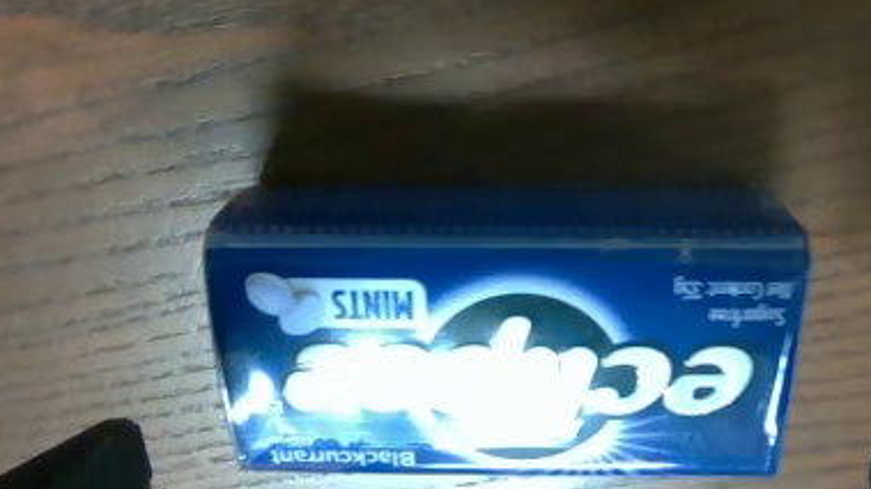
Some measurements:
From the image, estimate how long the blue snack packet really is. No need to be exact.
Answer:
Roughly 8 cm.
What's the actual width across the blue snack packet? No need to be exact.
Answer:
Roughly 4 cm.
Can you tell how far the blue snack packet is from the camera? No need to be exact.
Answer:
Roughly 10 cm.
